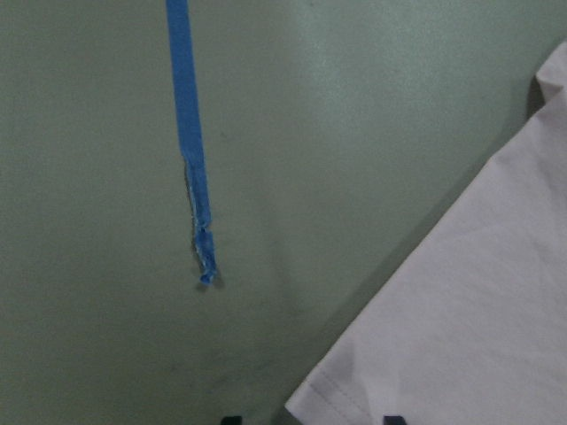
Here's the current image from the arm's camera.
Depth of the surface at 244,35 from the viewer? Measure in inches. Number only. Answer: 7.5
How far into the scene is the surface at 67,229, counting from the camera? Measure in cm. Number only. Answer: 17.0
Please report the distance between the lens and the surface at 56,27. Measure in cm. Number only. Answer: 18.6
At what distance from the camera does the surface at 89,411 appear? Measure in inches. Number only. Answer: 6.2
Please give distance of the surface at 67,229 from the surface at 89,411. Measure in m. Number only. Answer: 0.072
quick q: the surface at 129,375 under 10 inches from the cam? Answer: yes
